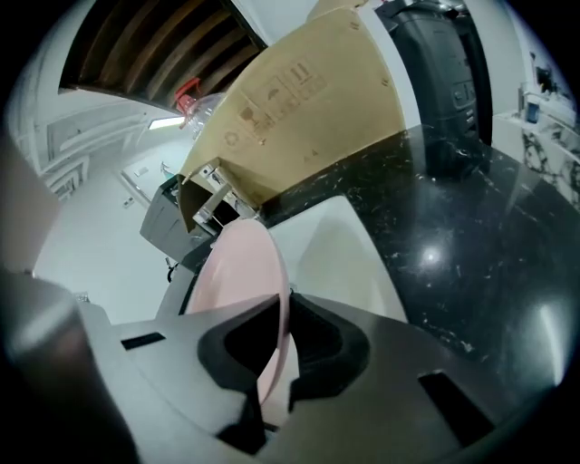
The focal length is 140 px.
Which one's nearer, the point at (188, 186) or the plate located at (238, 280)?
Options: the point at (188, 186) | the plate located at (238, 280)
the plate located at (238, 280)
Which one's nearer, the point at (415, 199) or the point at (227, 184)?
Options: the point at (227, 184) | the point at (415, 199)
the point at (415, 199)
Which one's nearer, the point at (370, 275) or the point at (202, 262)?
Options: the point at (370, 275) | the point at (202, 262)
the point at (370, 275)
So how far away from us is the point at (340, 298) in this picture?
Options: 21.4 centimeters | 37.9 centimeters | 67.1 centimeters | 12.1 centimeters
12.1 centimeters
